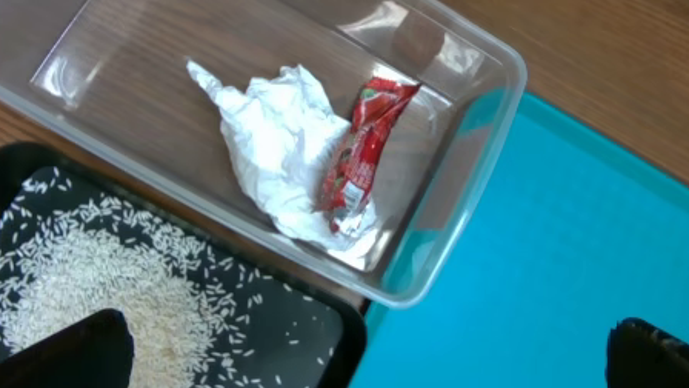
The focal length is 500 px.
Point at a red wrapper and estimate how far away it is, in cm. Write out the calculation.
Position in the image: (386, 96)
Opposite edges: (341, 142), (379, 159)
Size in the image = sqrt((379 - 341)^2 + (159 - 142)^2) = 42 px
True size: about 3.0 cm
Depth = focal length * true size / size in the image = 500 * 3.0 / 42 = 35.7 cm
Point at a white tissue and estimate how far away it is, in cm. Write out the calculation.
Position in the image: (283, 130)
Opposite edges: (237, 179), (347, 129)
Size in the image = sqrt((347 - 237)^2 + (179 - 129)^2) = 121 px
True size: about 8.8 cm
Depth = focal length * true size / size in the image = 500 * 8.8 / 121 = 36.4 cm
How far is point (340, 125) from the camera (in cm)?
37.4
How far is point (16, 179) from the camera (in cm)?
34.0
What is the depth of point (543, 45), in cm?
45.1
